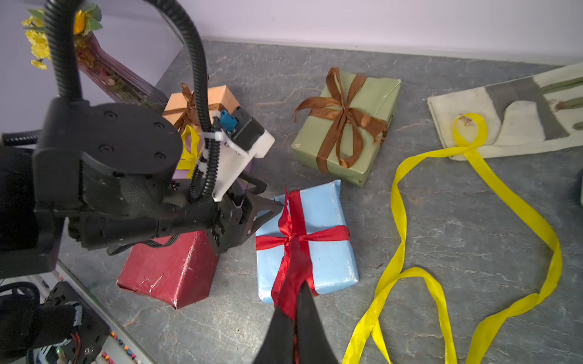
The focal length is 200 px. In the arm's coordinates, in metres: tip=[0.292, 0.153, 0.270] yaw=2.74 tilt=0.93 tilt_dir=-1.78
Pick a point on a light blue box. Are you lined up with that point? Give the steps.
Light blue box: pixel (328, 262)
Spot straight below the gripper: (330, 285)
Offset right in the image ~ -0.001 m
Offset up in the image ~ 0.025 m
Image right, in the arm's axes = (cos(yaw), sin(yaw)) = (cos(2.74), sin(2.74)) = (-0.920, 0.391)
Image up, in the arm's axes = (-sin(yaw), cos(yaw)) = (-0.391, -0.920)
Move = offset right * image right + offset up * image up = -0.001 * (-0.920, 0.391) + 0.025 * (-0.391, -0.920) = (-0.009, -0.023) m
Goal = tip + move = (0.292, 0.153) + (-0.009, -0.023) = (0.283, 0.130) m
Length of the move = sqrt((-0.009)**2 + (-0.023)**2) = 0.025 m
Lined up (within 0.02 m)? 0.025 >= 0.02, so no
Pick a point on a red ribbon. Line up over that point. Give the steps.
Red ribbon: pixel (295, 233)
Spot straight below the gripper: (330, 285)
Offset right in the image ~ -0.043 m
Offset up in the image ~ 0.060 m
Image right, in the arm's axes = (cos(yaw), sin(yaw)) = (cos(2.74), sin(2.74)) = (-0.920, 0.391)
Image up, in the arm's axes = (-sin(yaw), cos(yaw)) = (-0.391, -0.920)
Move = offset right * image right + offset up * image up = -0.043 * (-0.920, 0.391) + 0.060 * (-0.391, -0.920) = (0.016, -0.072) m
Goal = tip + move = (0.292, 0.153) + (0.016, -0.072) = (0.308, 0.081) m
Length of the move = sqrt(0.016**2 + (-0.072)**2) = 0.074 m
Already lined up (within 0.02 m)? 0.074 >= 0.02, so no
